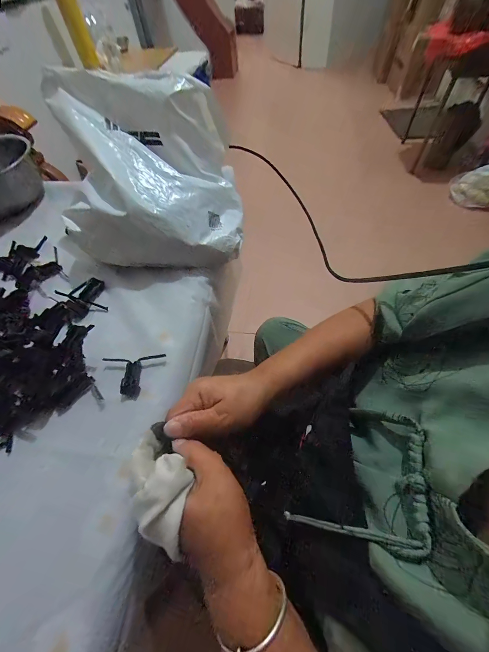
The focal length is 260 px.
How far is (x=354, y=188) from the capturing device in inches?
30.79

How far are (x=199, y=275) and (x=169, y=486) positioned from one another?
322mm

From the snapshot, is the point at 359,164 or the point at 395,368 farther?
the point at 359,164

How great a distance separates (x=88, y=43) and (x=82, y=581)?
2201mm

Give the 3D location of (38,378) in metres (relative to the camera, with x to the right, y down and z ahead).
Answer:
(-0.269, 0.068, 0.350)

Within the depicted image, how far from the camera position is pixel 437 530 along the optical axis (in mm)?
160

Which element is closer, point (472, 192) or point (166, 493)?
point (166, 493)

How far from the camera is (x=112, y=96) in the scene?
0.414 m

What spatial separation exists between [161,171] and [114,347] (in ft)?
0.931

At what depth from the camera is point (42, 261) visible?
1.627 feet

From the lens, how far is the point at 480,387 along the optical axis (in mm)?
170

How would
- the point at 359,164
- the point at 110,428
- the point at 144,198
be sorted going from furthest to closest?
1. the point at 359,164
2. the point at 144,198
3. the point at 110,428

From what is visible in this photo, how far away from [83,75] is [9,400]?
48.6 cm

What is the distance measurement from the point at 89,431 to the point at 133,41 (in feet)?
9.247

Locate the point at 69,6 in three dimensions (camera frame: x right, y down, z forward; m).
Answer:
(-0.858, -1.571, 1.284)

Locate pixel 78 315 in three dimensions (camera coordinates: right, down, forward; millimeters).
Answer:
(-256, -16, 410)

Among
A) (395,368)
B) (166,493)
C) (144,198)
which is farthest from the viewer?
(144,198)

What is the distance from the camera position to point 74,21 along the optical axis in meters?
1.325

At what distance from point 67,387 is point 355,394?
1.156ft

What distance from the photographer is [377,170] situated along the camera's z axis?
2.396 ft

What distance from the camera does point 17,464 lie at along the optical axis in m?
0.310

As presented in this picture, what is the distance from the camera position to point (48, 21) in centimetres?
125.4
